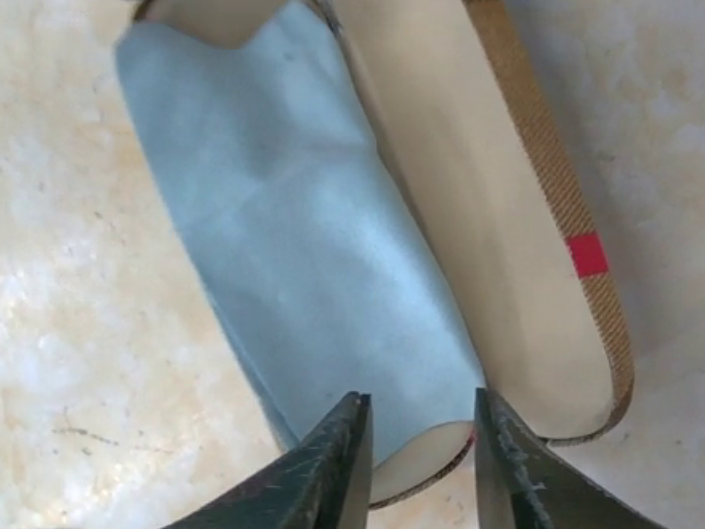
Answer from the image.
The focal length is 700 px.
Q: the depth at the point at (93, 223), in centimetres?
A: About 27.3 centimetres
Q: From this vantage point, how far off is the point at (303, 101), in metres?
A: About 0.207 metres
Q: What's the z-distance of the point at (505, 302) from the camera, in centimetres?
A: About 20.7 centimetres
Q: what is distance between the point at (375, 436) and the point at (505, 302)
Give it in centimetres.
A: About 5.6 centimetres
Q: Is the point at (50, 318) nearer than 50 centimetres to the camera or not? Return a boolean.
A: True
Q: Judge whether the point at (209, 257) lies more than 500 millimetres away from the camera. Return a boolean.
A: False
